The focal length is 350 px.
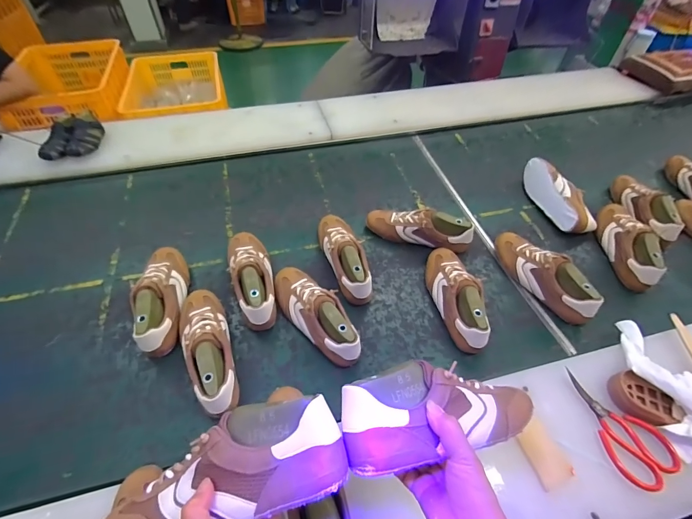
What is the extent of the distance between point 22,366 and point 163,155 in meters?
0.68

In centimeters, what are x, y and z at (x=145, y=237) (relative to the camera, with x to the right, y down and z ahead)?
(-51.4, -5.6, 89.3)

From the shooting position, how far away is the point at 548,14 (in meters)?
1.75

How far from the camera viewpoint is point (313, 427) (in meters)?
0.33

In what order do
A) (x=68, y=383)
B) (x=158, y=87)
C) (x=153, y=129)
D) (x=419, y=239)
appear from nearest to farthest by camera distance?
(x=68, y=383) < (x=419, y=239) < (x=153, y=129) < (x=158, y=87)

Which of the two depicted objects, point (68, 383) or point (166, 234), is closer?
point (68, 383)

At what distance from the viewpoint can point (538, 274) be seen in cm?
77.8

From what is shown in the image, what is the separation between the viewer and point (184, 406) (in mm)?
622

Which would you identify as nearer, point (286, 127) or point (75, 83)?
point (286, 127)

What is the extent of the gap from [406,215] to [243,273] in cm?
42.5

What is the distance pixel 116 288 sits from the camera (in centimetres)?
78.9

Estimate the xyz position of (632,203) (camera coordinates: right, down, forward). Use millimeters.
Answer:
(786, -154, 957)

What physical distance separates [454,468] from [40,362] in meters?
0.80

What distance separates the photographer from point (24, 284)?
0.79 meters

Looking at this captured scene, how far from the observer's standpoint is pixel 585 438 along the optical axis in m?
0.55

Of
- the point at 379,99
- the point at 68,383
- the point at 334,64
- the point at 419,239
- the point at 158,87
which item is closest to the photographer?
the point at 68,383

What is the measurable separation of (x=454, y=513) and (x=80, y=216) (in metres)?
1.07

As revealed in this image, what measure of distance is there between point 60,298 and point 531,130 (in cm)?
153.3

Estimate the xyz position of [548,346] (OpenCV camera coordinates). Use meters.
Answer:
(0.423, 0.182, 0.727)

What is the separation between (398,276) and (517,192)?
0.50m

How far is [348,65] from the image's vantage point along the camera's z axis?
2063 millimetres

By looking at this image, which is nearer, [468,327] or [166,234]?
[468,327]

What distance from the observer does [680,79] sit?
139.8 centimetres
